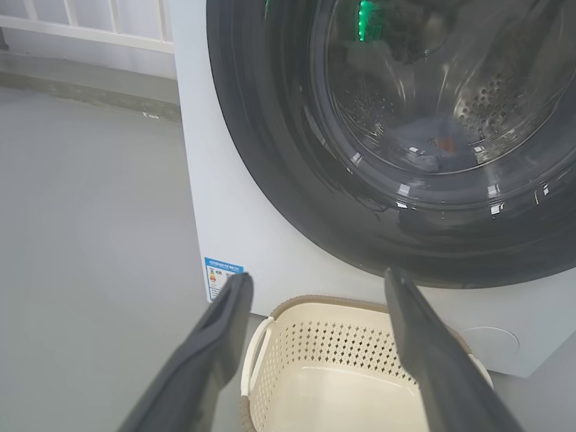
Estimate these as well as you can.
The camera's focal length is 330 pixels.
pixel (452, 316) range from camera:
0.45 m
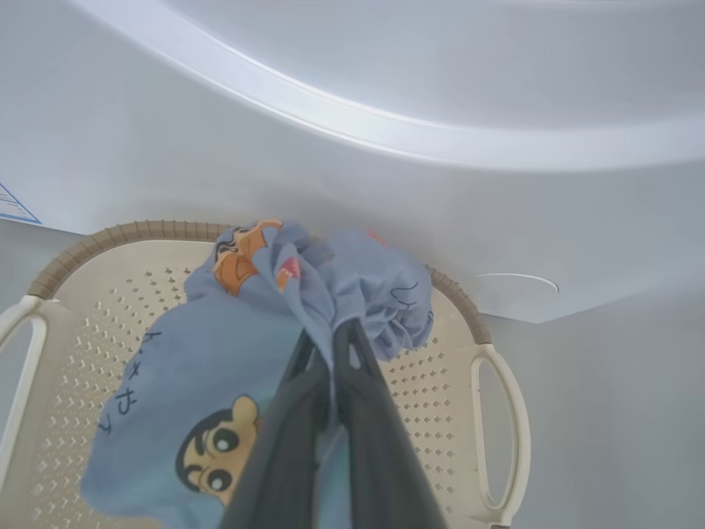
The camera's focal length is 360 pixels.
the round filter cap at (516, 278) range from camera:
0.32 m
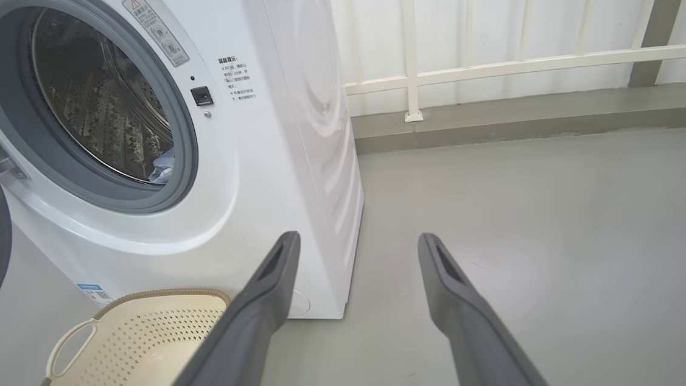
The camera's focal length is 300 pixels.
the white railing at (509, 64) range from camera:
0.99 m
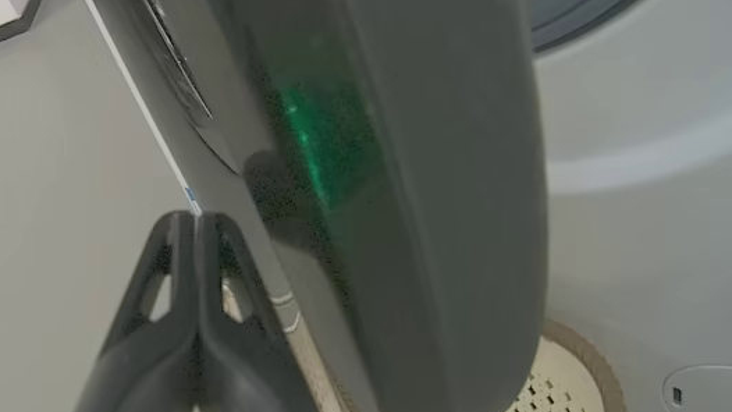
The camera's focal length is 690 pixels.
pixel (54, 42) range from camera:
1.40 m
